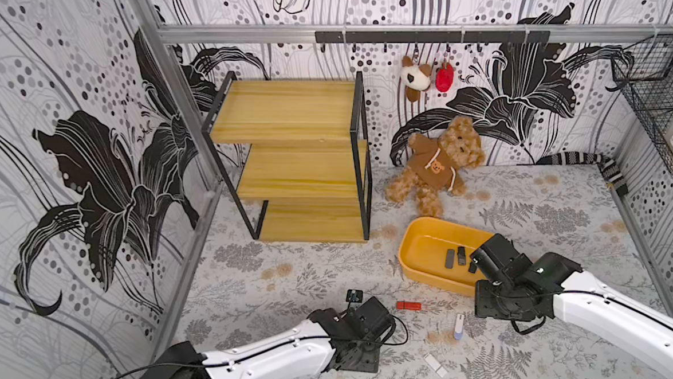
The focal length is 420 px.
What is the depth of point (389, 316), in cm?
69.9
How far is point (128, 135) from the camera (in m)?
0.869
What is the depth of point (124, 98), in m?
0.852
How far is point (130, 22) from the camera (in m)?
0.869
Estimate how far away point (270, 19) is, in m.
0.931
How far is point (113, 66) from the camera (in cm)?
81.6
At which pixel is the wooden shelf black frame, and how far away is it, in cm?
(294, 157), 102.3 cm
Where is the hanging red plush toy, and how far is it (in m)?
(445, 75), 0.959 m
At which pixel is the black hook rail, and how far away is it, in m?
(320, 36), 0.921 m
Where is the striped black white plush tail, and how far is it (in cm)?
(605, 163), 123.4 cm
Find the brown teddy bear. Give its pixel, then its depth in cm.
(438, 165), 112.2 cm
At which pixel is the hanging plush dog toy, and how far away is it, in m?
(417, 78), 0.963 m
